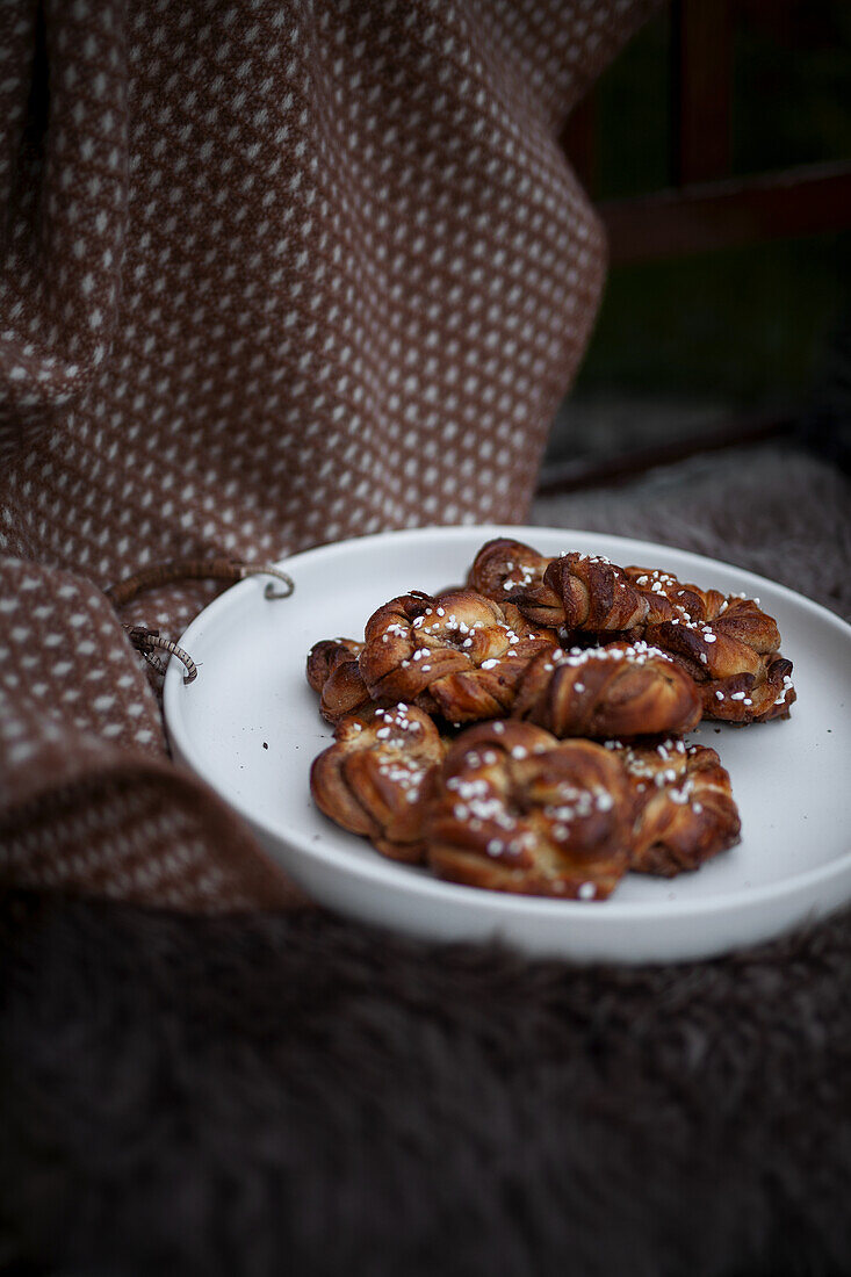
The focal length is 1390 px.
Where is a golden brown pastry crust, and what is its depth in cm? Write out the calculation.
Position in the image: (531, 814)
Edge pixels: (435, 795), (627, 834)
Span in pixels = sqrt((627 - 435)^2 + (834 - 795)^2) = 196 px
Physical span: about 9.0 cm
Depth = focal length * physical span / span in pixels = 1390 * 9.0 / 196 = 63.8 cm
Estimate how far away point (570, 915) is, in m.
0.629
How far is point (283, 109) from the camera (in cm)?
84.5
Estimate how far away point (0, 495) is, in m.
0.815
